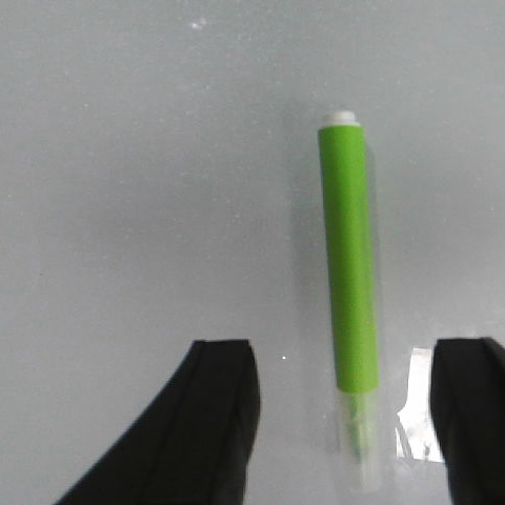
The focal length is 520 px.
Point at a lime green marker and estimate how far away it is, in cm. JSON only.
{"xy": [342, 136], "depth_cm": 17.2}
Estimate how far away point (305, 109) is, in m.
0.190
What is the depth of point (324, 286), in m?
0.193
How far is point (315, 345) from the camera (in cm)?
19.5
